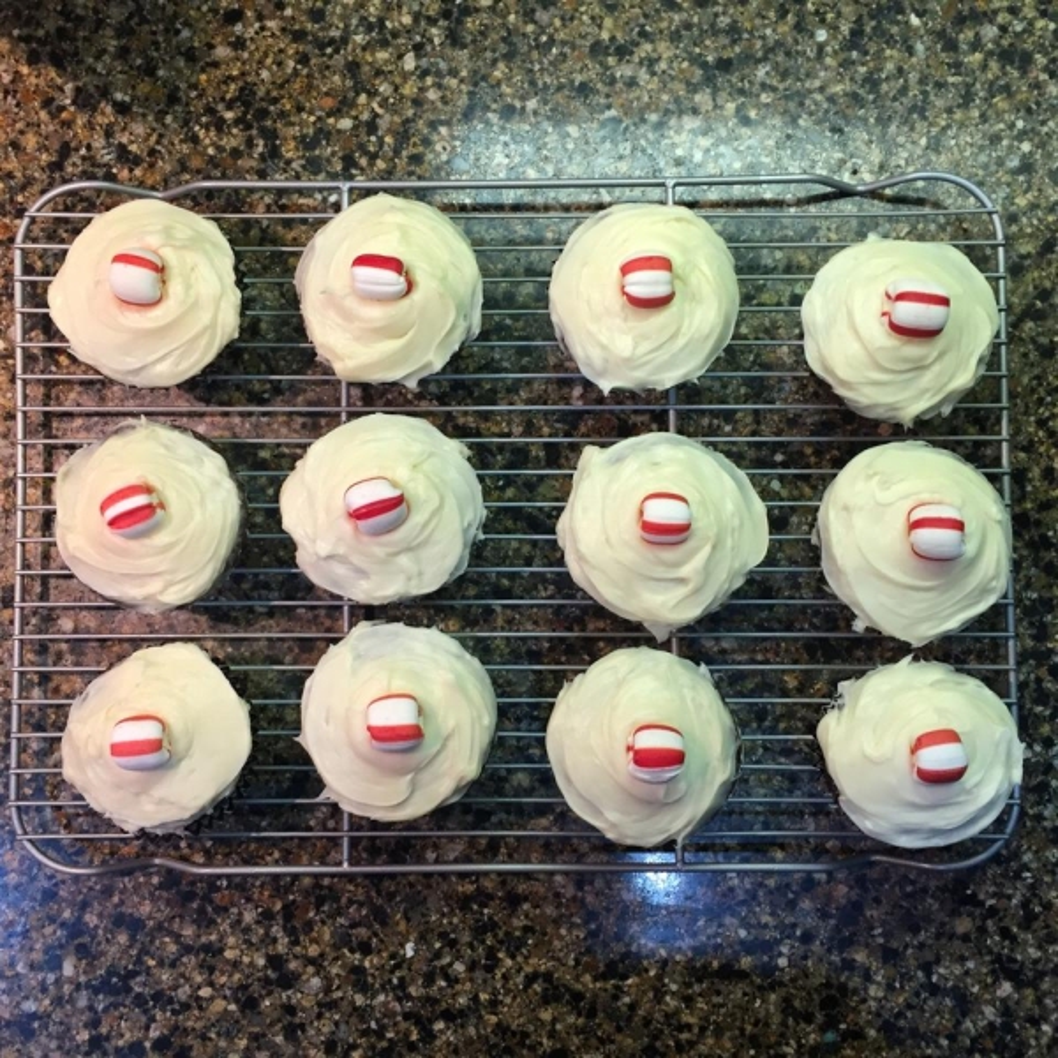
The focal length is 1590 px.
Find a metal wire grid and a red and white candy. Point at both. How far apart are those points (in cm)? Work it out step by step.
Metal wire grid: at (517, 547), depth: about 61.9 cm
Red and white candy: at (916, 309), depth: about 56.1 cm
Gap across the image: about 16.4 cm
Depth gap = 61.9 - 56.1 = 5.8 cm
Total distance = sqrt(gap across the image^2 + depth gap^2) = sqrt(16.4^2 + 5.8^2) = 17.4 cm
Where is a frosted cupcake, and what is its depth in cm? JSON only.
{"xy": [921, 753], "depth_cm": 55.6}
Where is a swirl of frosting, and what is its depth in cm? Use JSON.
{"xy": [655, 565], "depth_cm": 57.4}
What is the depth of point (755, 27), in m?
0.64
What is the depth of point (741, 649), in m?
0.62
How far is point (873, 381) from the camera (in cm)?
58.3
